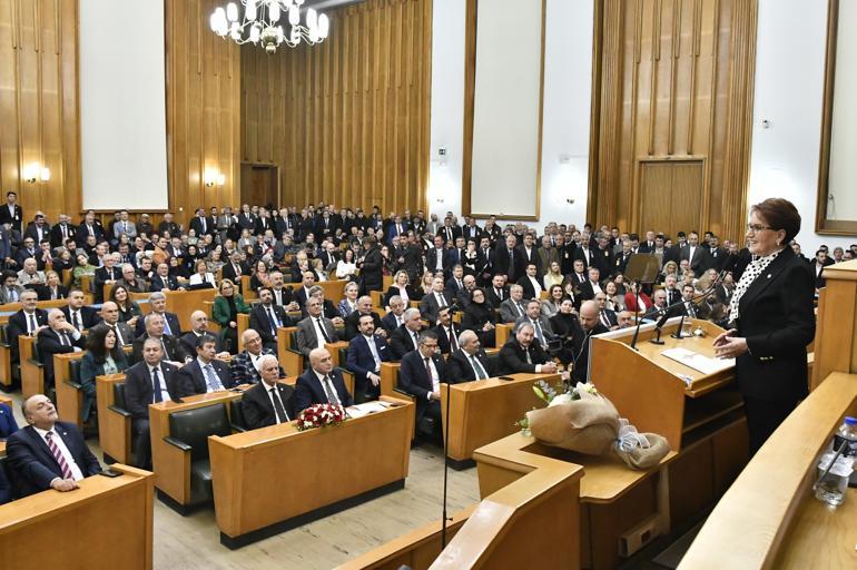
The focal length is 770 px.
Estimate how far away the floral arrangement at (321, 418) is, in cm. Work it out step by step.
Endpoints: (295, 420), (345, 411)
Actual size: about 30.5 cm
Size in pixels = sqrt((345 - 295)^2 + (420 - 411)^2) = 51 px
Distance = focal length * actual size / size in pixels = 770 * 30.5 / 51 = 460.5 cm
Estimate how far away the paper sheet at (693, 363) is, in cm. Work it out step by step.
Endpoints: (661, 353), (728, 368)
Actual size: about 29.7 cm
Size in pixels = sqrt((728 - 661)^2 + (368 - 353)^2) = 69 px
Distance = focal length * actual size / size in pixels = 770 * 29.7 / 69 = 331.4 cm
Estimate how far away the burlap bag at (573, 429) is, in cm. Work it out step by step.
Endpoints: (528, 424), (620, 417)
Actual size: about 37.1 cm
Size in pixels = sqrt((620 - 528)^2 + (424 - 417)^2) = 92 px
Distance = focal length * actual size / size in pixels = 770 * 37.1 / 92 = 310.5 cm
